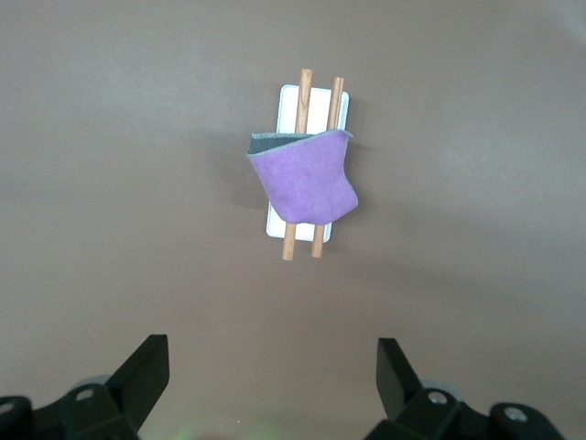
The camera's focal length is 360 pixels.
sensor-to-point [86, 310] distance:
25 inches
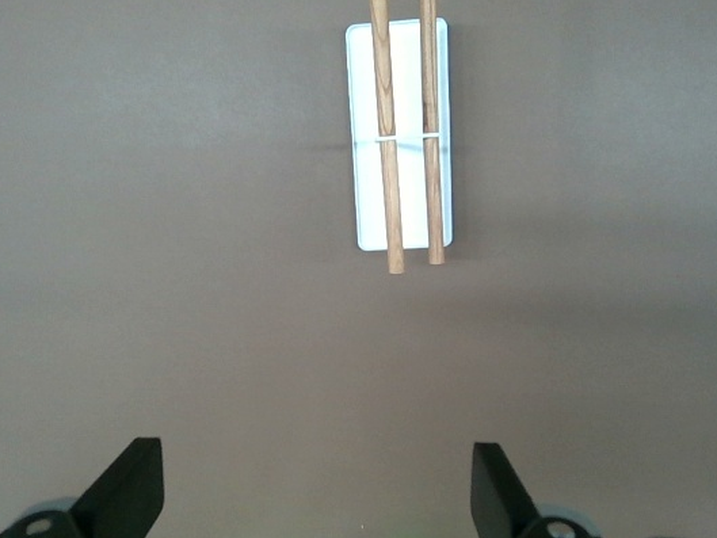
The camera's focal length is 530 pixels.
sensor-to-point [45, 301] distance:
25 inches
